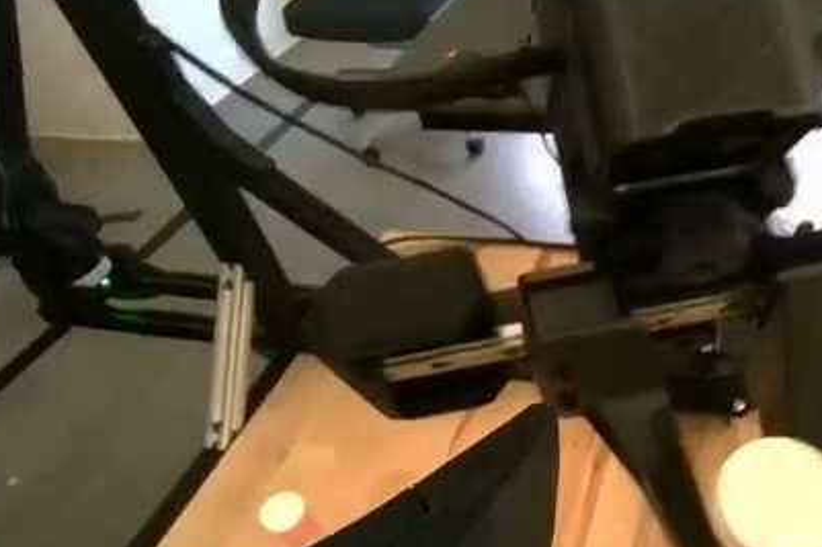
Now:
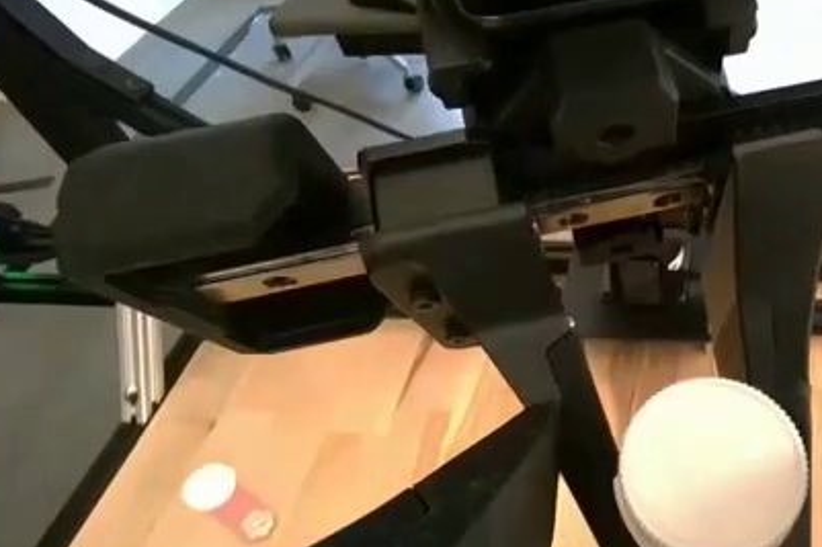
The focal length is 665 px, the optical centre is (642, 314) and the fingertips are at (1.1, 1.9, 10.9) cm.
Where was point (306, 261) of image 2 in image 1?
[461, 350]
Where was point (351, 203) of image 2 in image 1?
[497, 307]
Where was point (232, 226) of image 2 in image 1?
[433, 328]
